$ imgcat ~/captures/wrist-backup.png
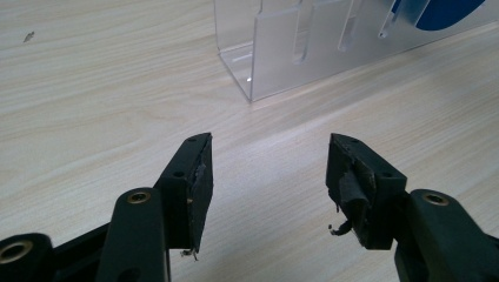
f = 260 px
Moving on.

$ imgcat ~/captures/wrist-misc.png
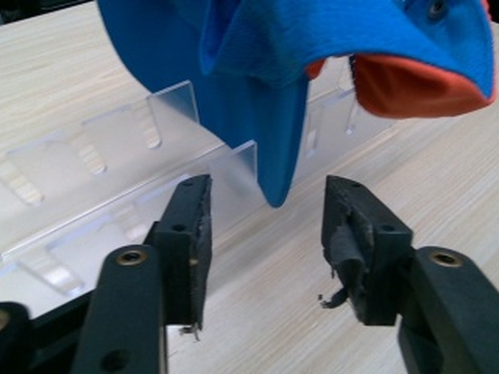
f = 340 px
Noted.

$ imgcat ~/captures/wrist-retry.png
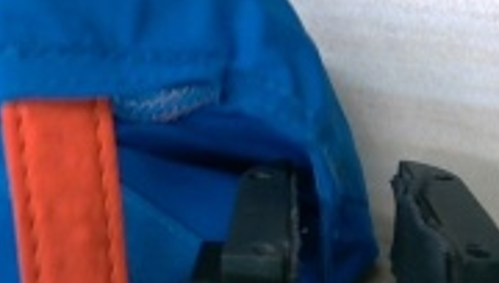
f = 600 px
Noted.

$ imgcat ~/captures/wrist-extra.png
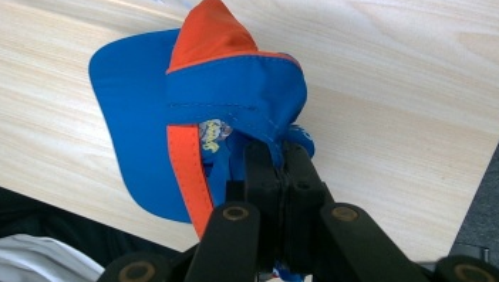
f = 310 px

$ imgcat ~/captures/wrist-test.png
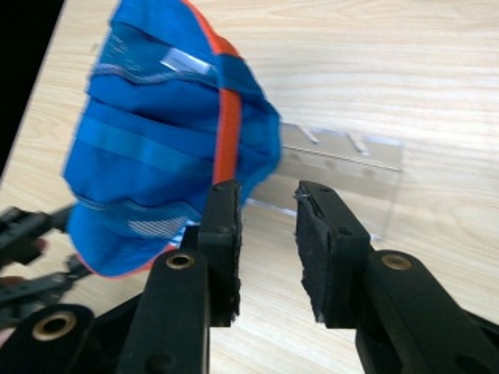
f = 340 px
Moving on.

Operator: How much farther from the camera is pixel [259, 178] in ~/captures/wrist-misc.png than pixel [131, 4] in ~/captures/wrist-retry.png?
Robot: 9 centimeters.
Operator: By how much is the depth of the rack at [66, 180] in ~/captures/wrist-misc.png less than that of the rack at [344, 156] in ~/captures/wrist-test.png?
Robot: 10 centimeters.
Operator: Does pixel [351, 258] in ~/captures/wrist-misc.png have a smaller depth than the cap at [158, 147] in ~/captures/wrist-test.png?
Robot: Yes.
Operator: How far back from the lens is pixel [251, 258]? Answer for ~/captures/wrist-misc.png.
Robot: Roughly 21 centimeters.
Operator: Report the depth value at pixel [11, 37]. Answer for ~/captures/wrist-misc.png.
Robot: Roughly 35 centimeters.
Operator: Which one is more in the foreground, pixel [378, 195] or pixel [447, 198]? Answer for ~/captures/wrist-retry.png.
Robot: Pixel [447, 198].
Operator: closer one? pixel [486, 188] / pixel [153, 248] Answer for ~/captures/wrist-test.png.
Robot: Pixel [153, 248].
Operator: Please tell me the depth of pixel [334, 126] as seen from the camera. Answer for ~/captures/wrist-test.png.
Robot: Roughly 31 centimeters.
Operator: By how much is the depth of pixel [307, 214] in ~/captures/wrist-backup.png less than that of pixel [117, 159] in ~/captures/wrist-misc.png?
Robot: 6 centimeters.
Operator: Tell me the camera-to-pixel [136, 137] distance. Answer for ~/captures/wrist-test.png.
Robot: Roughly 18 centimeters.
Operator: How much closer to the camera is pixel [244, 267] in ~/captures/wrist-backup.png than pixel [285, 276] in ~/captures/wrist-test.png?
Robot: 17 centimeters.
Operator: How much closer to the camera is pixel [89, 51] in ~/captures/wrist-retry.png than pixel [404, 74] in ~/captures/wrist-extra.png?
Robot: 15 centimeters.
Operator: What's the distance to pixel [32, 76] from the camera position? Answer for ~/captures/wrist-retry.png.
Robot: Roughly 9 centimeters.
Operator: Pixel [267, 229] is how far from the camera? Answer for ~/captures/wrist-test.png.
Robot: Roughly 32 centimeters.
